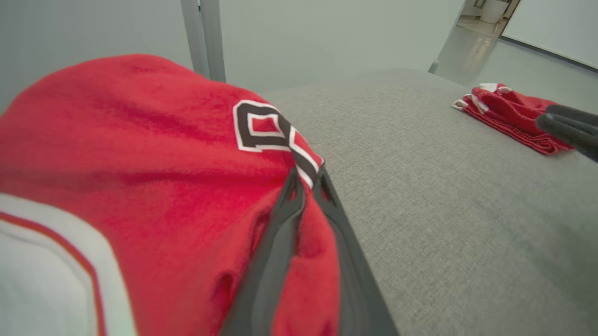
Would you say the point at [378, 140] is behind the point at [355, 92], depth-wise, from the camera's view? Yes or no?
Answer: No
Need the farther of the point at [455, 321] and the point at [309, 60] from the camera.
Answer: The point at [309, 60]
How much farther off is the point at [199, 20] than the point at [496, 200]?
Answer: 264 mm
Depth of the point at [453, 126] from the viewer?
Answer: 302 mm
